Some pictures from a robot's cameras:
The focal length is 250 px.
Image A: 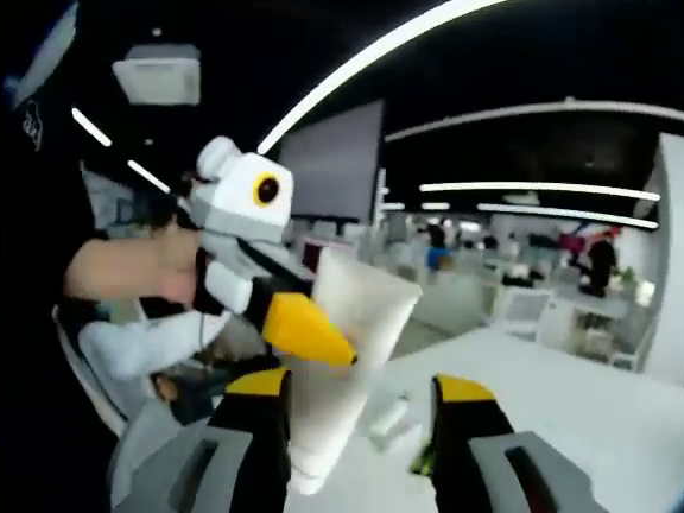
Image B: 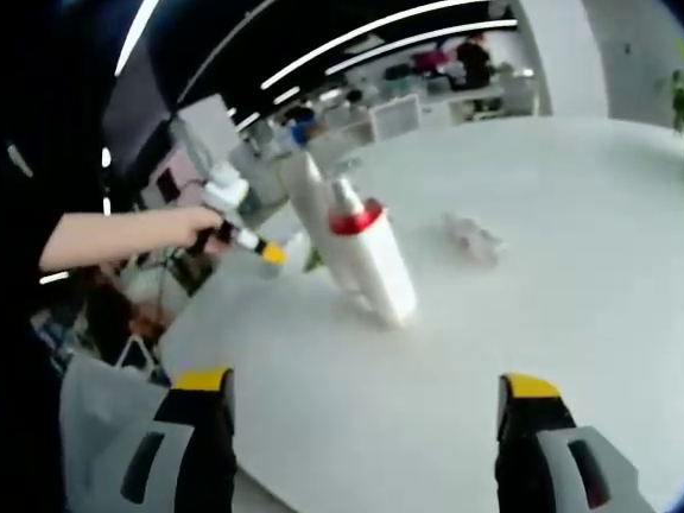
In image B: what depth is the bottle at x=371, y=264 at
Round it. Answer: ~20 cm
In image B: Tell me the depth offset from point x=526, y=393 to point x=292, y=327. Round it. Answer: ~26 cm
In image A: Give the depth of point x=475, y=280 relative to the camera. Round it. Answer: ~244 cm
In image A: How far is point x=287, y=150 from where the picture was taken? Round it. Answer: ~99 cm
